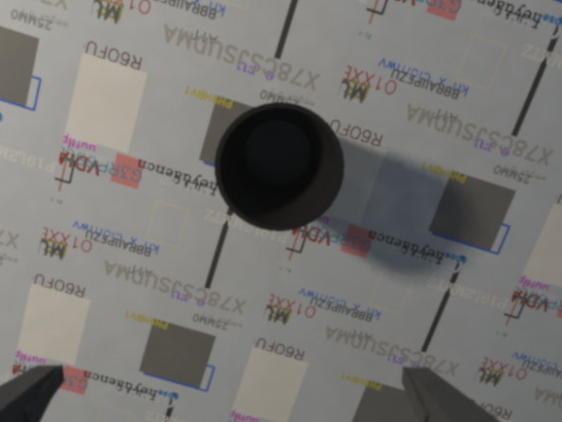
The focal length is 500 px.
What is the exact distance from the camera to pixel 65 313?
38.4 centimetres

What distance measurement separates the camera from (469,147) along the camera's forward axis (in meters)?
0.360

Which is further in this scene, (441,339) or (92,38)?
(441,339)

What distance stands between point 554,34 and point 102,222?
0.343 meters

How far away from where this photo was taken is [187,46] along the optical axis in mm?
340

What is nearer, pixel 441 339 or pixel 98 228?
pixel 98 228

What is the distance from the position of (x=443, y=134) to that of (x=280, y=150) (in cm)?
11.6

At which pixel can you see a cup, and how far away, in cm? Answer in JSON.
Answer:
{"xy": [279, 166], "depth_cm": 35.7}

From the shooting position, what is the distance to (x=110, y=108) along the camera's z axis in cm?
34.9

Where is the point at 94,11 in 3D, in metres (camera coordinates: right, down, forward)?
(-0.126, -0.134, 0.333)

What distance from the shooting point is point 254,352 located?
395mm

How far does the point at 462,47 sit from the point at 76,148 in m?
0.279

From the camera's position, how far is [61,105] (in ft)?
1.140

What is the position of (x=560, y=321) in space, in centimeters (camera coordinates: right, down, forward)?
(21.5, 8.5, 39.3)

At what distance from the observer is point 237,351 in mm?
394

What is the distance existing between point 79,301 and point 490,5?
363 millimetres

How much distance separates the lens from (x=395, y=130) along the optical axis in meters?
0.356
